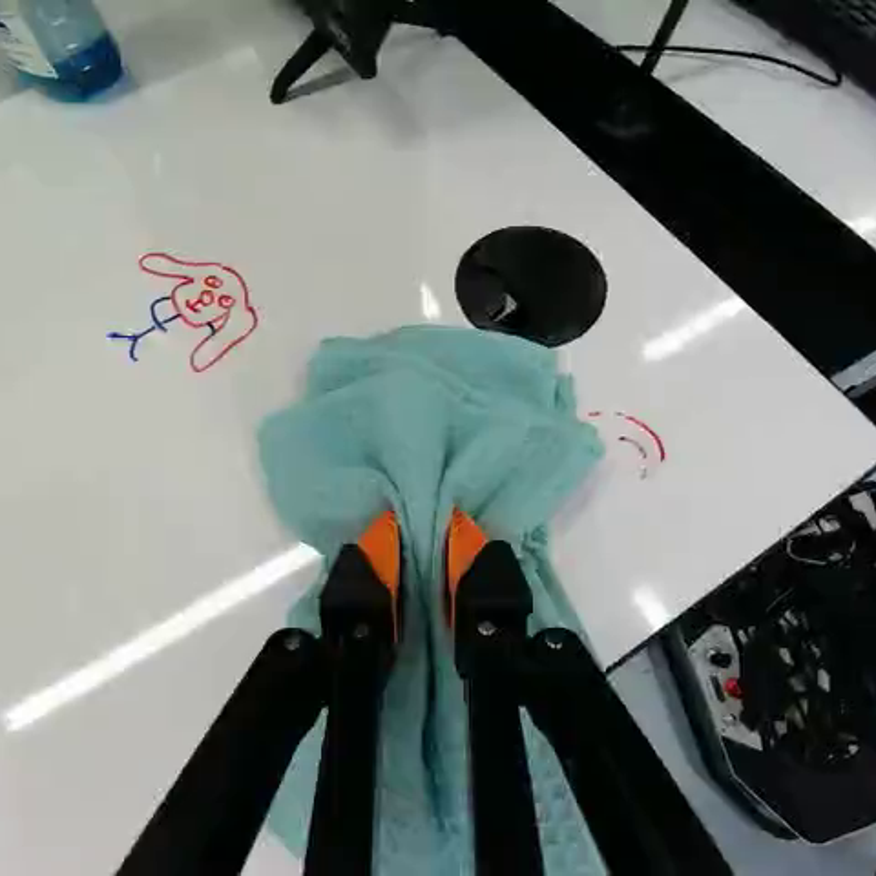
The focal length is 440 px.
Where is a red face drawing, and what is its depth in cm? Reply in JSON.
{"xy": [208, 296], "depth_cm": 26.6}
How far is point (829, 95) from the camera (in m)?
0.30
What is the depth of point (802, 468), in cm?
21.7
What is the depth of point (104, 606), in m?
0.21
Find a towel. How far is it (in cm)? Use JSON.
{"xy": [415, 420], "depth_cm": 19.5}
